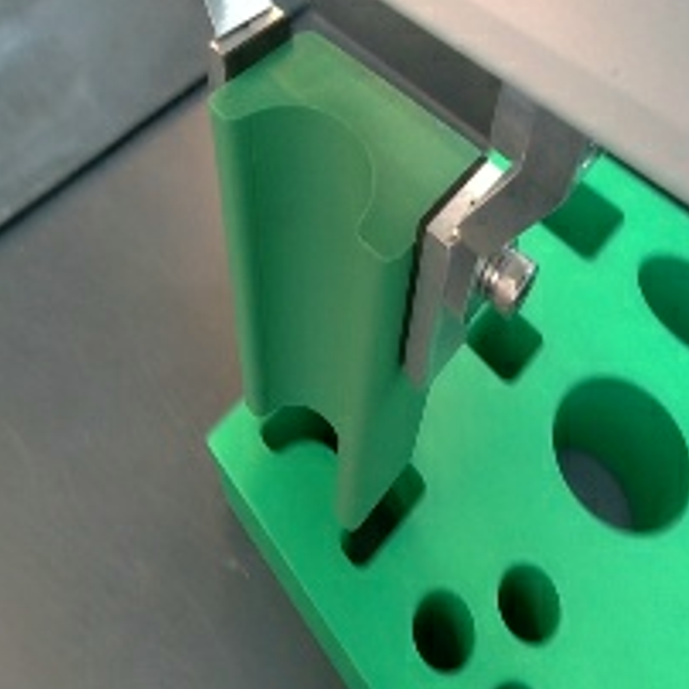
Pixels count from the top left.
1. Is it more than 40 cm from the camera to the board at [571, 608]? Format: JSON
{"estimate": false}
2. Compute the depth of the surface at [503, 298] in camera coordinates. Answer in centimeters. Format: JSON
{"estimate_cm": 11.4}
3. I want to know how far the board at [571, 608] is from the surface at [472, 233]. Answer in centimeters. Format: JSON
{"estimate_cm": 13.0}
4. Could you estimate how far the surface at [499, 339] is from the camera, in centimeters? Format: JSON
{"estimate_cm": 26.1}
